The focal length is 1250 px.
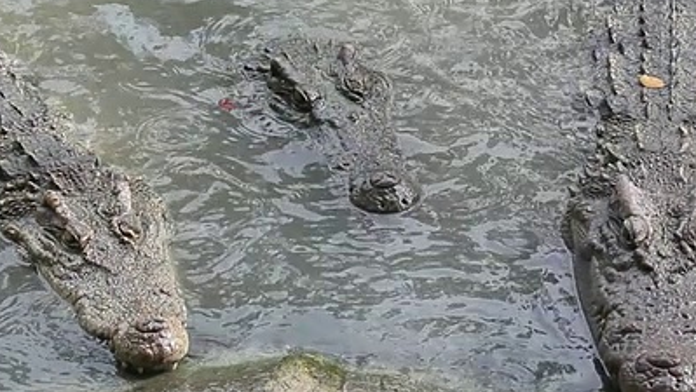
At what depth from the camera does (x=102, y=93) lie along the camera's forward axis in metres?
7.06

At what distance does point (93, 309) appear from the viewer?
17.5ft

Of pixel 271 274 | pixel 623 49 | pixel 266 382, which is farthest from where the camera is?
pixel 623 49

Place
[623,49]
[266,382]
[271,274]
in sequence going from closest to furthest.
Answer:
[266,382] < [271,274] < [623,49]

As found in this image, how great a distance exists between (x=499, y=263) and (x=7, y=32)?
365 cm

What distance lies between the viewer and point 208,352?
5.17 meters

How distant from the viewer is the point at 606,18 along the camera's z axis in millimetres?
7387

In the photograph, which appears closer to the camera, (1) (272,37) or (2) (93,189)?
(2) (93,189)

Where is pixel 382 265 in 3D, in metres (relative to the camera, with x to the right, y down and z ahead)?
(0.16, 0.31, 5.65)

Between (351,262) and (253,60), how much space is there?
189cm

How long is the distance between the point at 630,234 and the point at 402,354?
1.08 meters

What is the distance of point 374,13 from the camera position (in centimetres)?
767

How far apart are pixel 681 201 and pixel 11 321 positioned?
2965 mm

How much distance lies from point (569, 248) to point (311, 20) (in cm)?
265

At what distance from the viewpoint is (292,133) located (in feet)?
21.6

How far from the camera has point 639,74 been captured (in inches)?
265

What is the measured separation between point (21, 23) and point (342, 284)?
327 centimetres

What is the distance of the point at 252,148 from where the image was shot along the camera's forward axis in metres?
6.53

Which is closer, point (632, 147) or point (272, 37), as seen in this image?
point (632, 147)

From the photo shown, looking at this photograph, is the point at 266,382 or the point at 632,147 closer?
the point at 266,382

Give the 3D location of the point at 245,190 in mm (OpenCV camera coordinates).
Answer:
(-508, -26, 6212)

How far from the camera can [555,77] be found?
705cm

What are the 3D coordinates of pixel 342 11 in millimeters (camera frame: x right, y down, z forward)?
(-32, -1142, 7709)
